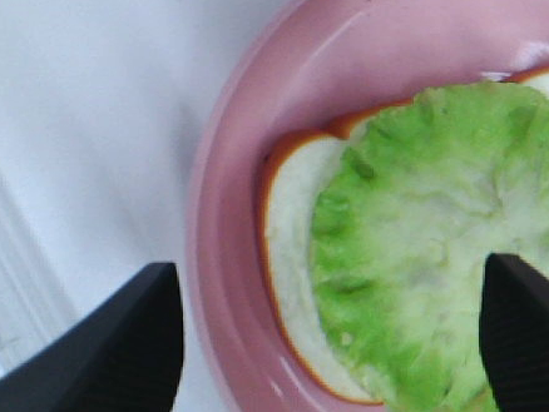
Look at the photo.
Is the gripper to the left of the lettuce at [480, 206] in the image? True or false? true
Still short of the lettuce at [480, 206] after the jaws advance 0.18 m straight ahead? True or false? false
